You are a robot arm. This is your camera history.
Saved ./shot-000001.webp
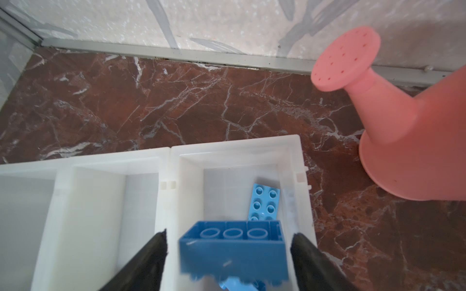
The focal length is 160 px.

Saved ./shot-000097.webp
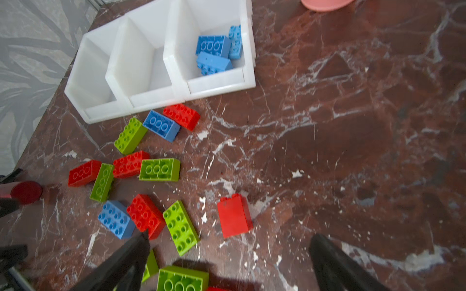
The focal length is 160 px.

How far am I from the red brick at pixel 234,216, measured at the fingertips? ~106 mm
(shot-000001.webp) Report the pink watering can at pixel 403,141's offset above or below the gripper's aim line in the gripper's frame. up: 29 mm
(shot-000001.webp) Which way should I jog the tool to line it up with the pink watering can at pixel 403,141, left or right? right
